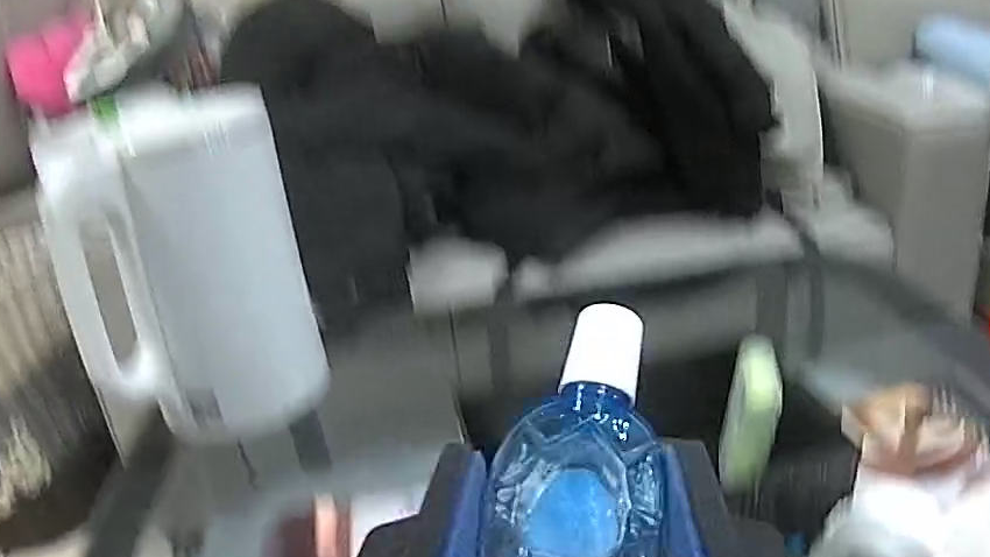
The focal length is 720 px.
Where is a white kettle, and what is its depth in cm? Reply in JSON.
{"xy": [181, 178], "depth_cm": 39.9}
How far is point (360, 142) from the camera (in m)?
0.998
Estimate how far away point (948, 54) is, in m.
1.337
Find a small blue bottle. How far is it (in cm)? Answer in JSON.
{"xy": [575, 483], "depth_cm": 10.5}
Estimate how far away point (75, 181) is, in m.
0.357
